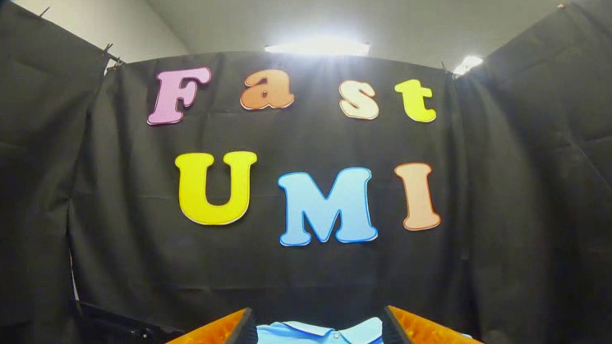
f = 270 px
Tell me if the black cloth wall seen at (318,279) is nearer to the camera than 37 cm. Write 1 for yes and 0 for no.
0
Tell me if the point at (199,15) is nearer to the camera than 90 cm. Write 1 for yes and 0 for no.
0
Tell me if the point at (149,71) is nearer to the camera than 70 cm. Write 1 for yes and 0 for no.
0
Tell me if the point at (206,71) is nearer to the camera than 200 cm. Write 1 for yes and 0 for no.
1
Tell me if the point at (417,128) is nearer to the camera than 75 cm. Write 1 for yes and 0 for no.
0
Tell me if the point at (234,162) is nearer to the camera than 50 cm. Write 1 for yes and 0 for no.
0
